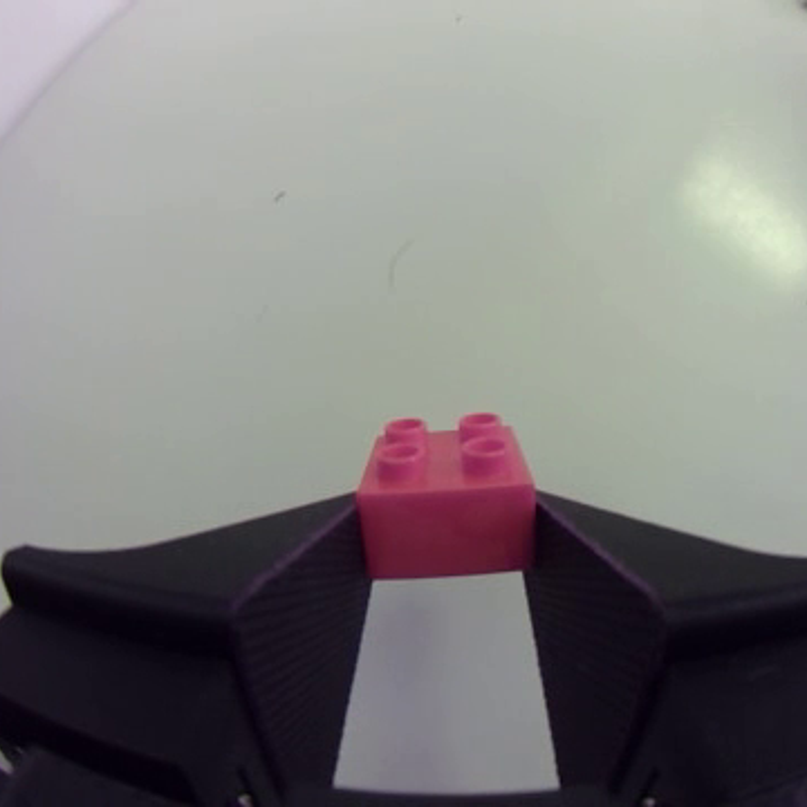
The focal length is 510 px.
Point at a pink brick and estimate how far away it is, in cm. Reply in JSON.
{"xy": [447, 485], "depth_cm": 9.3}
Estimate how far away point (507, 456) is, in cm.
10.0
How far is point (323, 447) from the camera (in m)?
0.189
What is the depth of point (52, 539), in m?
0.213
